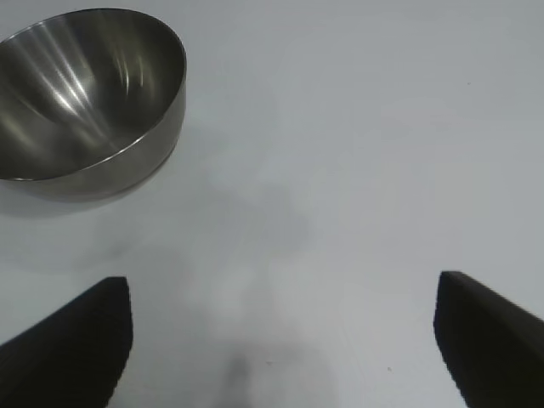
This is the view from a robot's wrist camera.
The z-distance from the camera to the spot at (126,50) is 46.3 centimetres.
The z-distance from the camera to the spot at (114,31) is 45.5 centimetres.
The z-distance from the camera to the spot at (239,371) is 31.6 centimetres.
